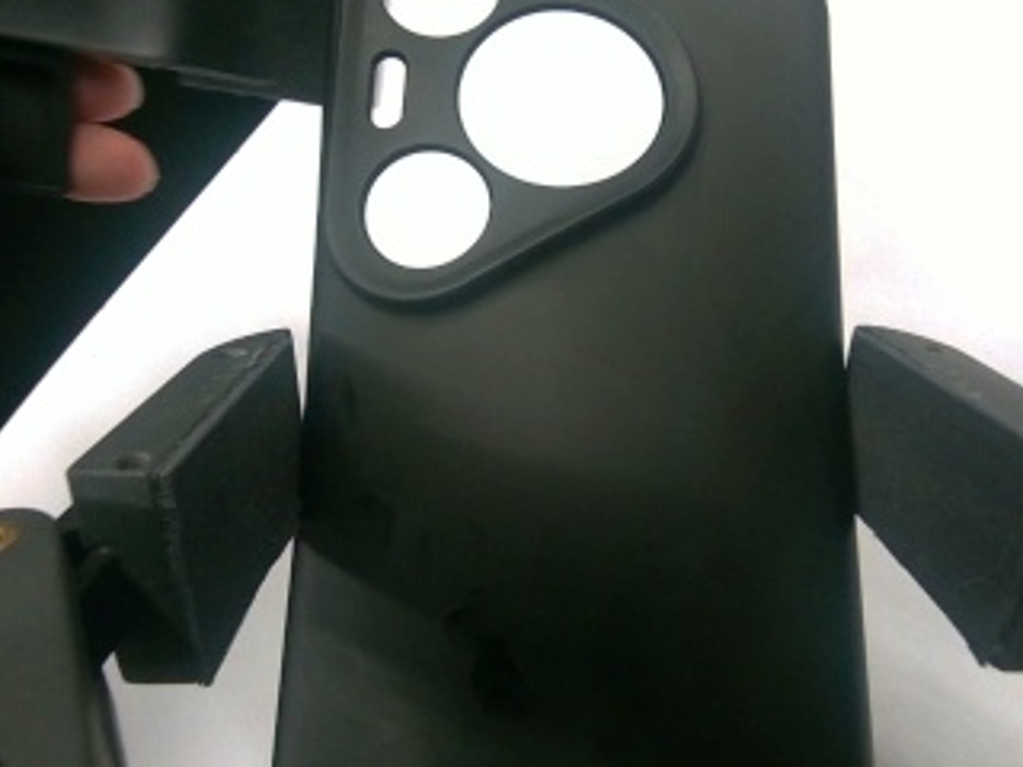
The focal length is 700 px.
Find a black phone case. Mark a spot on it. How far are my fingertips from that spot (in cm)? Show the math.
Where the fingertips would meet: pixel (575, 423), depth ≈ 11.2 cm
Black phone case: pixel (573, 596), depth ≈ 8.4 cm
Forward = object depth - fingertip depth = 8.4 - 11.2 = -2.8 cm
Right of the fingertips ≈ -0.2 cm
Down from the fingertips ≈ 1.9 cm
Straight-line distance = √(forward² + right² + down²) = √((-2.8)² + (-0.2)² + 1.9²) = 3.4 cm
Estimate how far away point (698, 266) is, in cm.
9.0
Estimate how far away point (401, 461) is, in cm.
8.8
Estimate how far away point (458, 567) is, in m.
0.085
